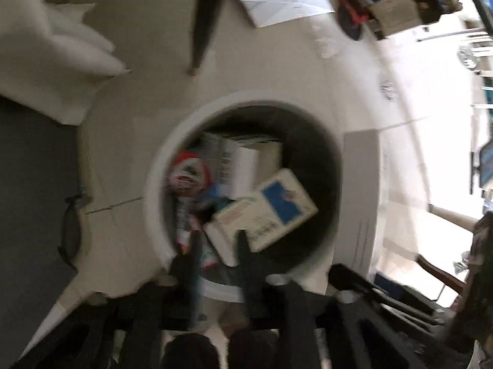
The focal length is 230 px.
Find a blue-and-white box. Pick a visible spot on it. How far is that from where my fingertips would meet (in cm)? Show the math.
Where the fingertips would meet: at (215, 236), depth: about 13.1 cm
Blue-and-white box: at (263, 211), depth: about 28.5 cm
Ahead = object depth - fingertip depth = 28.5 - 13.1 = 15.4 cm
Right of the fingertips: about 6.0 cm
Down from the fingertips: about 1.0 cm
Straight-line distance = sqrt(ahead^2 + right^2 + down^2) = sqrt(15.4^2 + 6.0^2 + 1.0^2) = 16.6 cm
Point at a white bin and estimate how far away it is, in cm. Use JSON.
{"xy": [155, 193], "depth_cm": 21.3}
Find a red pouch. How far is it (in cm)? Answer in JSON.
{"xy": [187, 174], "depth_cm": 28.6}
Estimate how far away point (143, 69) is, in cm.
41.7
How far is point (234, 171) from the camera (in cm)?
27.1
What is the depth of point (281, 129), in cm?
27.1
